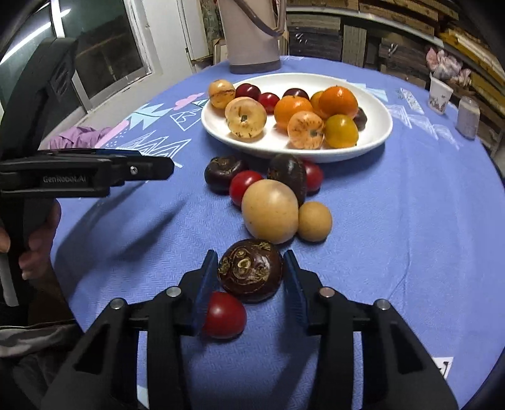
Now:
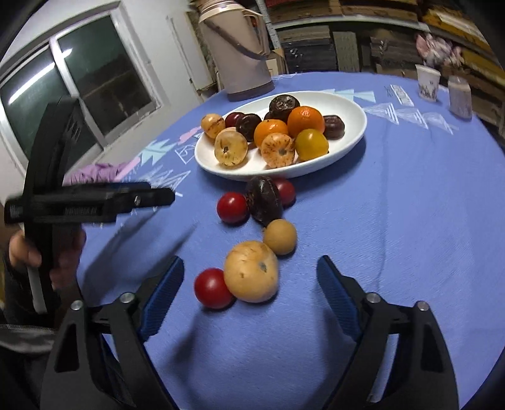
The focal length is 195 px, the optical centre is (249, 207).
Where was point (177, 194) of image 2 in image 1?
[176, 165]
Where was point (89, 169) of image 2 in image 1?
[70, 132]
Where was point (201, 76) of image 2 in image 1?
[198, 46]
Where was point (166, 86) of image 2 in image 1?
[161, 53]
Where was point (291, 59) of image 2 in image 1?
[295, 43]
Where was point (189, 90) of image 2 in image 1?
[183, 60]
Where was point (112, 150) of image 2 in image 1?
[96, 113]
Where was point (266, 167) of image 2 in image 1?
[288, 147]
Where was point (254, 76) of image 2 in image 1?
[264, 52]
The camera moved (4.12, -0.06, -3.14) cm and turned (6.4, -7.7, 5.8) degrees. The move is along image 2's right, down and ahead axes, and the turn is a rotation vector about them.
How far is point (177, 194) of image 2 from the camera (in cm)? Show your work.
Same point in image 1: (176, 165)
Lens distortion: too large to triangulate
Depth ≈ 26.8 cm
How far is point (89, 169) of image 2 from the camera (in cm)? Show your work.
Same point in image 1: (70, 132)
Lens distortion: too large to triangulate
Depth ≈ 71.4 cm
